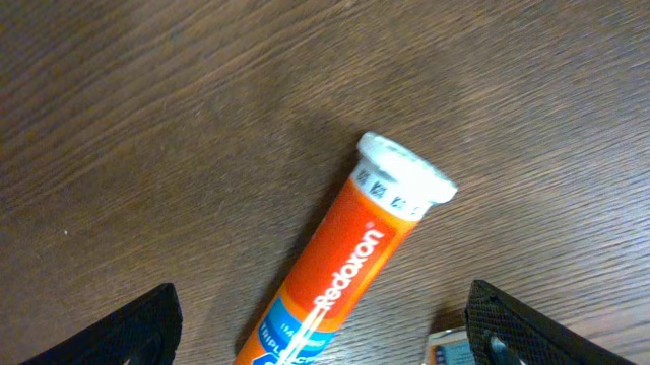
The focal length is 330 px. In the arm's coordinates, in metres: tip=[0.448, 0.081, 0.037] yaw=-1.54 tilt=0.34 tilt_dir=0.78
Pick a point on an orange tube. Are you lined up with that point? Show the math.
Orange tube: at (380, 206)
Going straight down, the gripper lands at: (333, 276)
Gap right in the picture ~ 0.014 m
Gap up in the picture ~ 0.026 m
Picture right, in the arm's axes = (cos(yaw), sin(yaw)) = (cos(-1.54), sin(-1.54)) = (0.031, -1.000)
Picture up, in the arm's axes = (-sin(yaw), cos(yaw)) = (1.000, 0.031)
Move = gap right * picture right + gap up * picture up = 0.014 * (0.031, -1.000) + 0.026 * (1.000, 0.031) = (0.026, -0.013) m
New position = tip + move = (0.448, 0.081) + (0.026, -0.013) = (0.474, 0.068) m
Length of the move = sqrt(0.026**2 + (-0.013)**2) = 0.029 m
Lined up (within 0.02 m)? 0.029 >= 0.02, so no
